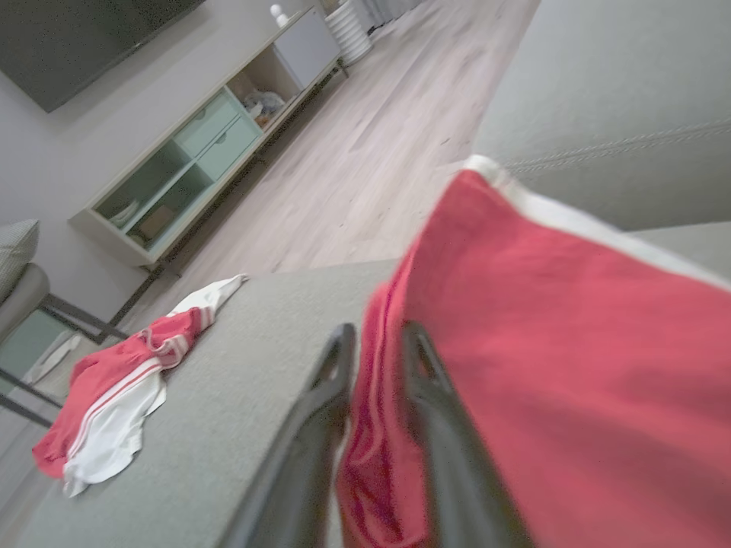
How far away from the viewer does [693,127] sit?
302 mm

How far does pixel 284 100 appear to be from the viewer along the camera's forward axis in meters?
2.630

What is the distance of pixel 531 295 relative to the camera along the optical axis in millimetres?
188

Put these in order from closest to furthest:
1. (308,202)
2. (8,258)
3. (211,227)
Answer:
(8,258)
(308,202)
(211,227)

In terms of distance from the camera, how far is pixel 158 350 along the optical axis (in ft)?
1.413

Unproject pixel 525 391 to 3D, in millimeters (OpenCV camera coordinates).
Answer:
(69, 51, 157)

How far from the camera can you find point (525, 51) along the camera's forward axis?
548 millimetres

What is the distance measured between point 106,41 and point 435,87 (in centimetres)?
167.5

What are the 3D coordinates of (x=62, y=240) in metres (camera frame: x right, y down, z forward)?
(-1.507, -0.164, 1.878)

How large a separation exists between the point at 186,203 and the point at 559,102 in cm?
212.2

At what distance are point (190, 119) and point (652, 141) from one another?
7.062ft

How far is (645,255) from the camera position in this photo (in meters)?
0.198

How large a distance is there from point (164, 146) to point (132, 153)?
0.252 m

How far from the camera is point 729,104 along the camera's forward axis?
0.944 feet

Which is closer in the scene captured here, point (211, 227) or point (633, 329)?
point (633, 329)

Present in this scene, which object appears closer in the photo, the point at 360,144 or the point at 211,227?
the point at 360,144

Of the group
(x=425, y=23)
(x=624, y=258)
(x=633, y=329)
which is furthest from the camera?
(x=425, y=23)

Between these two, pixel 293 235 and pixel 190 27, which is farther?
pixel 190 27

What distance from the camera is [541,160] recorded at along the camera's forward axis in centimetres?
39.0

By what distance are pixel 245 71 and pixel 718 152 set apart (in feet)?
9.308

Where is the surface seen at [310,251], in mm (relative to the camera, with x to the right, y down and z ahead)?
(-193, -77, 1331)

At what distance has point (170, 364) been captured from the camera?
0.434 m

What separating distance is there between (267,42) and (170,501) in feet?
8.647
